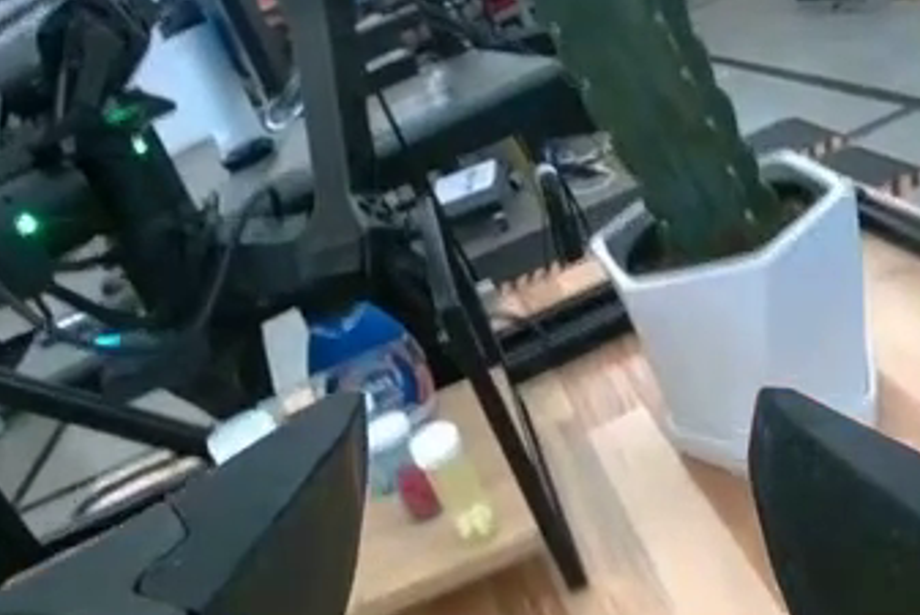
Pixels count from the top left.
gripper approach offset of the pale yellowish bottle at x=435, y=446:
11.7 inches
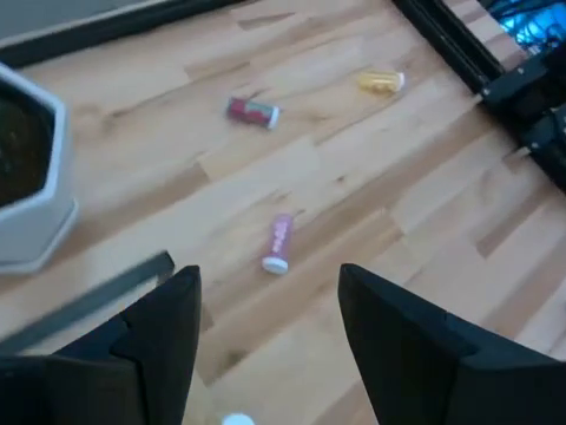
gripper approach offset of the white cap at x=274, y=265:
10.3 inches
